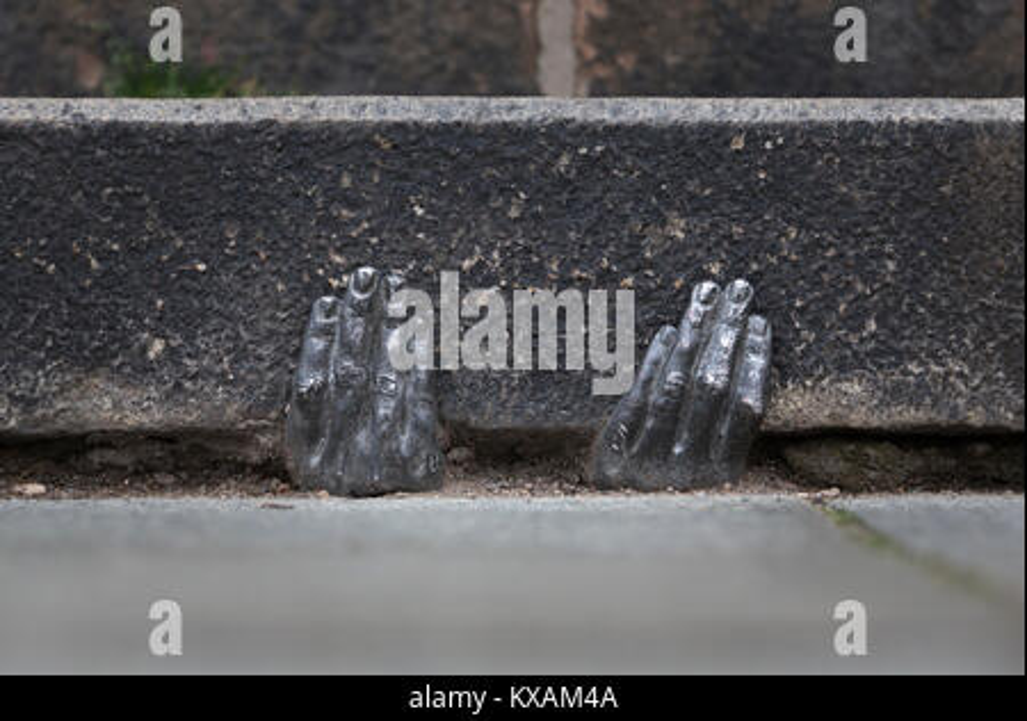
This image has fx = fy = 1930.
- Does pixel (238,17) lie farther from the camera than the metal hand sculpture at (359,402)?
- Yes.
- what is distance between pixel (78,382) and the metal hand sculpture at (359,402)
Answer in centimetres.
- Roughly 15.5 centimetres in a straight line.
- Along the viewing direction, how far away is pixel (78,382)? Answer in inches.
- About 41.2 inches.
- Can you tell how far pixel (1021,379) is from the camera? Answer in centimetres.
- Roughly 105.9 centimetres.
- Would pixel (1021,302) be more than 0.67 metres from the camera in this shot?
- Yes.
